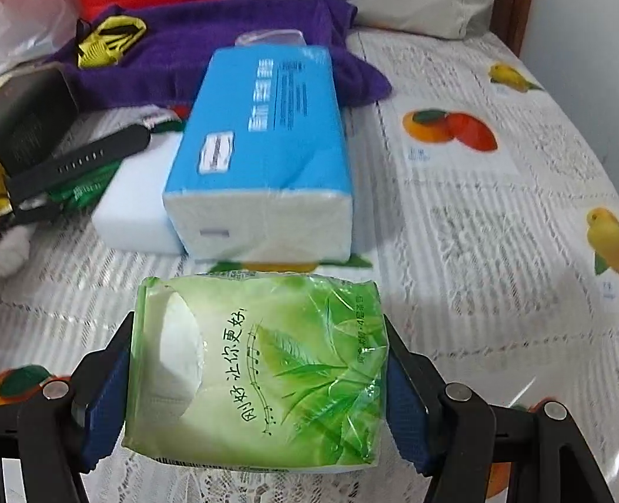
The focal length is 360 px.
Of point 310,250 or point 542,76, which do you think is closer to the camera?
point 310,250

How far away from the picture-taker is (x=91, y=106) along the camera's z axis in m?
0.28

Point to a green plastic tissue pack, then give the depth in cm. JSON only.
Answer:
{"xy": [268, 366], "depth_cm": 9.3}

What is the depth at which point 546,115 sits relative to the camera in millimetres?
302

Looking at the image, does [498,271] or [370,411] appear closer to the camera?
[370,411]

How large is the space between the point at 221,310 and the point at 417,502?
0.12 meters

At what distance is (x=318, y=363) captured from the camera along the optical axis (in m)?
0.10

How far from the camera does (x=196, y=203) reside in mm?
158

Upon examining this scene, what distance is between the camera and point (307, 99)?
7.44 inches

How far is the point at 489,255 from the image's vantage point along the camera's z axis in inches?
7.95

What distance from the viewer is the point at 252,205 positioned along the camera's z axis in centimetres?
16.0

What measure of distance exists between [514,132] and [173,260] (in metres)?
0.30

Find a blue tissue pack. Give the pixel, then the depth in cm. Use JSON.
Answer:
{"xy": [268, 154], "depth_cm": 16.3}

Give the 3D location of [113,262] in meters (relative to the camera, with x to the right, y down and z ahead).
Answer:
(-0.116, 0.008, 0.193)

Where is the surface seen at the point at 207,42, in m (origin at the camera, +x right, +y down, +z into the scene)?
(-0.114, -0.245, 0.360)

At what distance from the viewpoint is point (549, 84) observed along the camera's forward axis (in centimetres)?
47.2

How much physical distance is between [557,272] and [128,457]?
10.30 inches

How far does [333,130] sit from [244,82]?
0.07 metres

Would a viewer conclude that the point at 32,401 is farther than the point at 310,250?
No
